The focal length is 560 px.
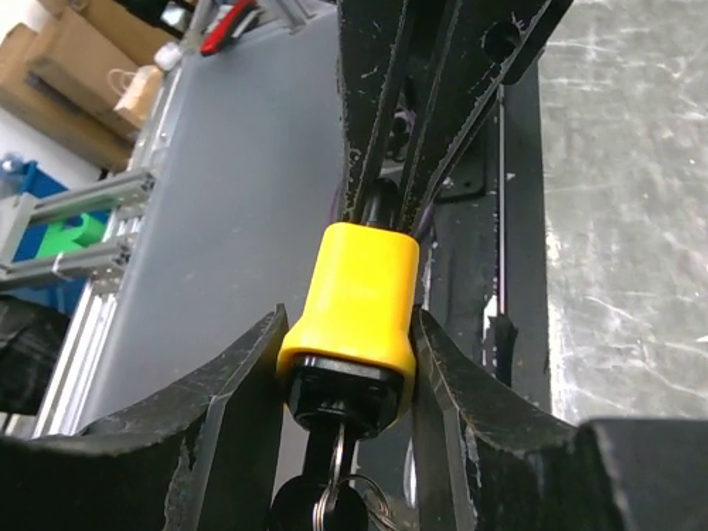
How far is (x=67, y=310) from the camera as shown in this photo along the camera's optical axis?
0.96m

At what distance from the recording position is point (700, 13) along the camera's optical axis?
49.1 cm

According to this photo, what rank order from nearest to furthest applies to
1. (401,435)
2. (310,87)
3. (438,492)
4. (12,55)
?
(438,492) → (401,435) → (310,87) → (12,55)

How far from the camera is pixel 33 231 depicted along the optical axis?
915 millimetres

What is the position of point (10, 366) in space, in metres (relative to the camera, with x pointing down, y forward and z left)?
(0.155, 0.870, 0.531)

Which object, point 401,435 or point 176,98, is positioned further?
point 176,98

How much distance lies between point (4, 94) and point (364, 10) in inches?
98.44

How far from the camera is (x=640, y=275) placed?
16.44 inches

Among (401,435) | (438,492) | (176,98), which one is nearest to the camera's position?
(438,492)

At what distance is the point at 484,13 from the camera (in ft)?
0.38

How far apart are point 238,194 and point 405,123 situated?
1.922 feet

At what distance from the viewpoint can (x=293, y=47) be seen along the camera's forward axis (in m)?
0.79

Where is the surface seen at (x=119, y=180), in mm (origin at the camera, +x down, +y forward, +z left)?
(-125, 823, 345)

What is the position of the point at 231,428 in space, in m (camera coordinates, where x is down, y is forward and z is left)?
(0.025, 0.087, 0.019)

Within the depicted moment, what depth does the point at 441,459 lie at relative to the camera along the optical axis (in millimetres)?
78

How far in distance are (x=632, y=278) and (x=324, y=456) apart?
14.66 inches

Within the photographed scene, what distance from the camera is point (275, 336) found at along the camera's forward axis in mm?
124

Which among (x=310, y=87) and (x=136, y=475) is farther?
(x=310, y=87)

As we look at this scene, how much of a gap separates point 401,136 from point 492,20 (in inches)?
1.42

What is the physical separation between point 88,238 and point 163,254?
0.17 meters

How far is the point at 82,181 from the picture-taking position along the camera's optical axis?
2.42 m

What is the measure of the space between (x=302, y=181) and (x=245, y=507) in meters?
0.57

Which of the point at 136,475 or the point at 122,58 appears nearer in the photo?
the point at 136,475
